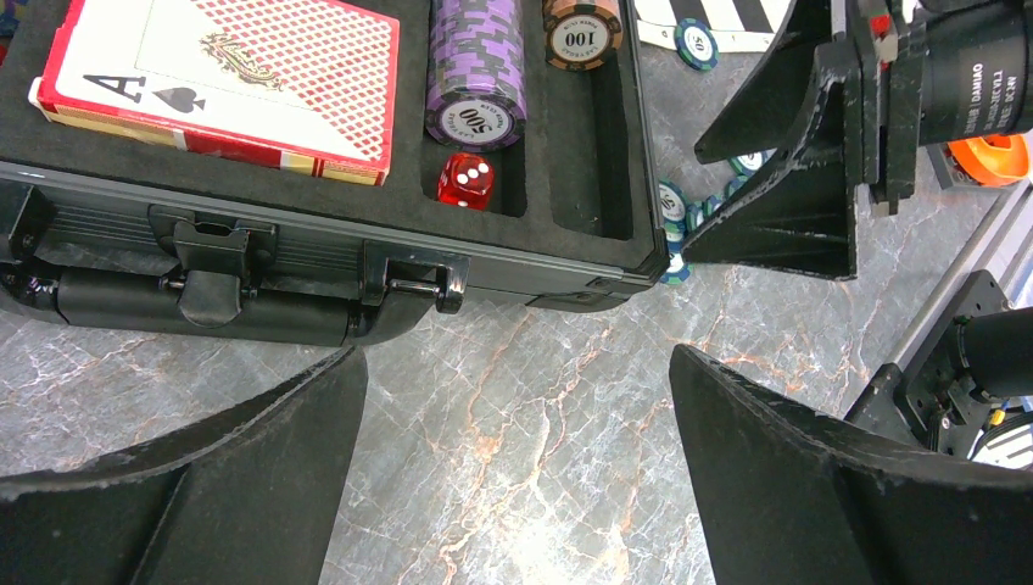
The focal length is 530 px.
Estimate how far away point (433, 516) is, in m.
0.218
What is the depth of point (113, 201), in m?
0.144
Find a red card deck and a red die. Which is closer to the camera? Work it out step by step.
Red card deck: pixel (241, 79), depth ≈ 15.8 cm
Red die: pixel (464, 183), depth ≈ 19.7 cm
Compare the depths: 15.8 < 19.7
Answer: red card deck
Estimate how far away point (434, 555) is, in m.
0.214
